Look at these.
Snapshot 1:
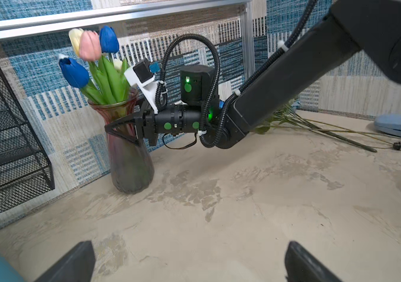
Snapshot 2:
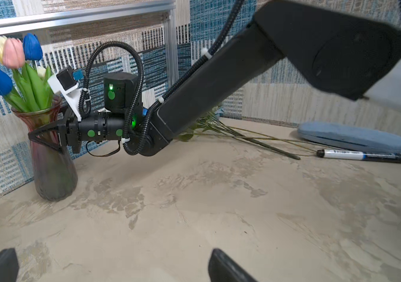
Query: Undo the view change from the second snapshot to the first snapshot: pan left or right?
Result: Right
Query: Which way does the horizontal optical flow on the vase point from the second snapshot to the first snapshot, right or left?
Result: Right
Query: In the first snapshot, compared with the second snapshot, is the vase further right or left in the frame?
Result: Right
